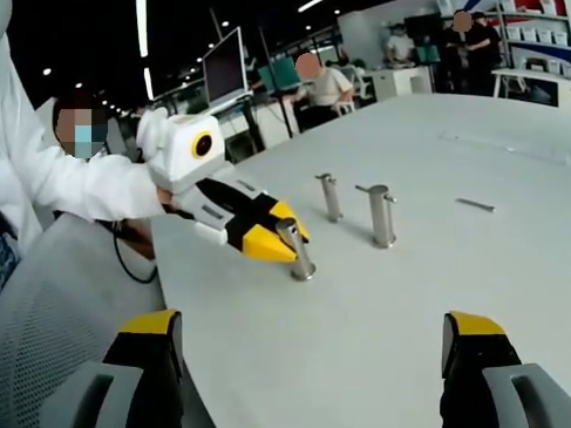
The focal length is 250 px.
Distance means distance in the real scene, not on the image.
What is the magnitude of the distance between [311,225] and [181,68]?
5066 millimetres

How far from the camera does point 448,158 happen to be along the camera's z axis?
356 mm

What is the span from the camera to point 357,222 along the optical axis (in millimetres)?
297

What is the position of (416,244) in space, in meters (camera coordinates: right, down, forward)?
(0.134, 0.032, 0.230)

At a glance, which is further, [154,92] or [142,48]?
[154,92]

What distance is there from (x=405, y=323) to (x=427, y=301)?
0.089ft

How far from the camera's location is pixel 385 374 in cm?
13.7

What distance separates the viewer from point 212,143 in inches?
9.06

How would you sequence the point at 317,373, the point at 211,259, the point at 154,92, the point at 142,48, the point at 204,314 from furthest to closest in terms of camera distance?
1. the point at 154,92
2. the point at 142,48
3. the point at 211,259
4. the point at 204,314
5. the point at 317,373

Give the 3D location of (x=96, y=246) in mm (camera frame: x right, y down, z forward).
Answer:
(-269, 49, 279)

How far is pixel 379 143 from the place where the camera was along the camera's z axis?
0.505 meters

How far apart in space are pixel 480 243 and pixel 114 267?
1.472 ft

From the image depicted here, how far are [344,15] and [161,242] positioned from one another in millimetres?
5352

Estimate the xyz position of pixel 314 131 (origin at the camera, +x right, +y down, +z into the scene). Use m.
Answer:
(0.091, -0.258, 0.752)

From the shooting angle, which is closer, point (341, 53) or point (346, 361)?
point (346, 361)

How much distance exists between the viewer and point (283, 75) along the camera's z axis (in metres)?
1.794

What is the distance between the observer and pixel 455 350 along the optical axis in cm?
6.6

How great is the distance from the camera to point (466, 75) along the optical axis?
255.7 centimetres

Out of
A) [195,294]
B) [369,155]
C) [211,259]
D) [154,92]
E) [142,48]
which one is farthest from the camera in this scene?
[154,92]

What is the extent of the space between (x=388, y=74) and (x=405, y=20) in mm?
1354

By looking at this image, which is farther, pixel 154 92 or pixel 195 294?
pixel 154 92

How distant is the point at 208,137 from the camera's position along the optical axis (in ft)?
0.726

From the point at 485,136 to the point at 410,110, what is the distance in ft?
1.157
